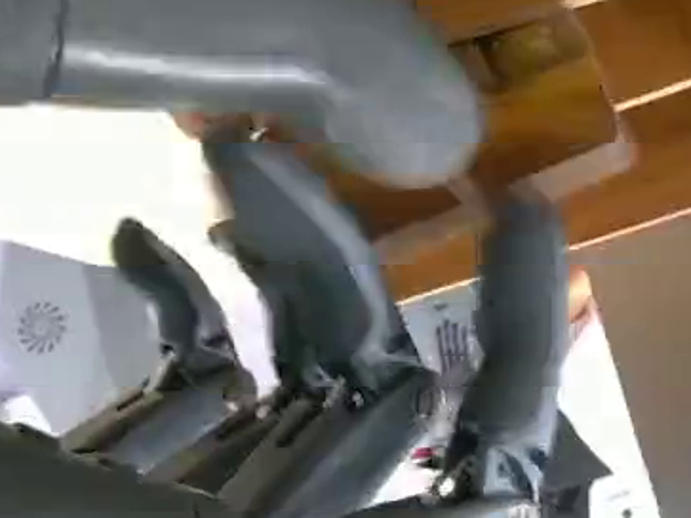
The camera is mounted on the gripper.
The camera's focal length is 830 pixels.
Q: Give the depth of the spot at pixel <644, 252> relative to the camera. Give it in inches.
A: 15.4in
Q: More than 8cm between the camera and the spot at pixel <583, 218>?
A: yep
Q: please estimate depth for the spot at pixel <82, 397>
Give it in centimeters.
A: 177.2cm
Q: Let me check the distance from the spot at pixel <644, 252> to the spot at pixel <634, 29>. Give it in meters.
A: 0.247m
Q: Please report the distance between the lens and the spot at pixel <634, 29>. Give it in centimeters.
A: 16.4cm
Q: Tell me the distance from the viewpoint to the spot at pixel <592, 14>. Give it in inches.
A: 6.6in
